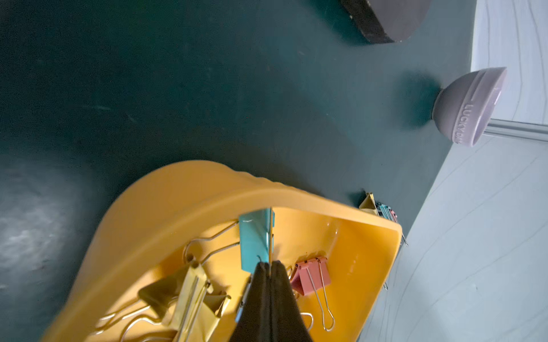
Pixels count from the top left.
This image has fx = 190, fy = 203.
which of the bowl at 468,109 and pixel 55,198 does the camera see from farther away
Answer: bowl at 468,109
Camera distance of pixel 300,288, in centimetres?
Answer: 19.7
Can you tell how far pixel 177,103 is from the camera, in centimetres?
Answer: 9.2
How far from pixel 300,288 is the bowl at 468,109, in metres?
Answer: 0.319
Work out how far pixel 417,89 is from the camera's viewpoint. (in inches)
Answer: 10.1
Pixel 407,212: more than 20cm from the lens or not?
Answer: yes
